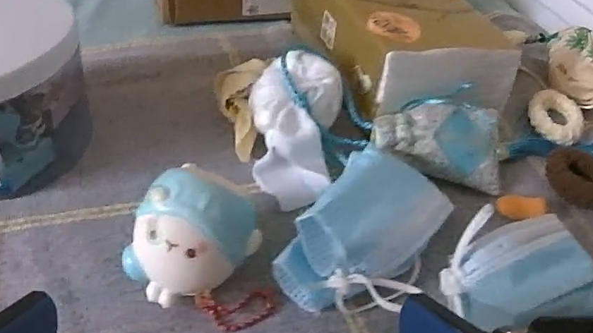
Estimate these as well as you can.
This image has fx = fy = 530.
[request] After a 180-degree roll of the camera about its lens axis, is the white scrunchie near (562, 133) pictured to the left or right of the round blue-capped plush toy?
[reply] left
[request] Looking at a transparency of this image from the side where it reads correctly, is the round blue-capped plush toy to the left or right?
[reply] left
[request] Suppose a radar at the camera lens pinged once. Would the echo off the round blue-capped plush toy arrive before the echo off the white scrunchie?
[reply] yes
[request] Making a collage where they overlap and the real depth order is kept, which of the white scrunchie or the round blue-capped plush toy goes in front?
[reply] the round blue-capped plush toy
